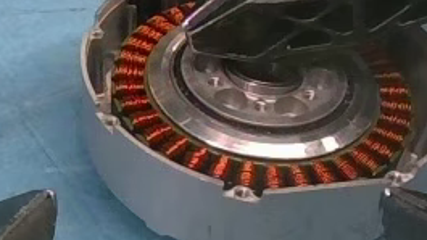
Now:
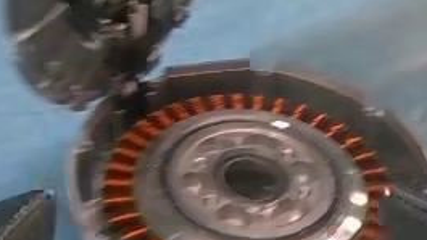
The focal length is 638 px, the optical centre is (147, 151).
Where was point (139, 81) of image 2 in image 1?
out of view
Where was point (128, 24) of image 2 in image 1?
out of view
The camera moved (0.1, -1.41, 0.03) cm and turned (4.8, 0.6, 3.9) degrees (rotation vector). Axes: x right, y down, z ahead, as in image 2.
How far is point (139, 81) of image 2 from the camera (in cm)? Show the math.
In image 1: out of view, so can't triangulate
Estimated depth ~ 17.9 cm
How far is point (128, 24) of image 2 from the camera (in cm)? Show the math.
In image 1: out of view, so can't triangulate
Estimated depth ~ 16.6 cm
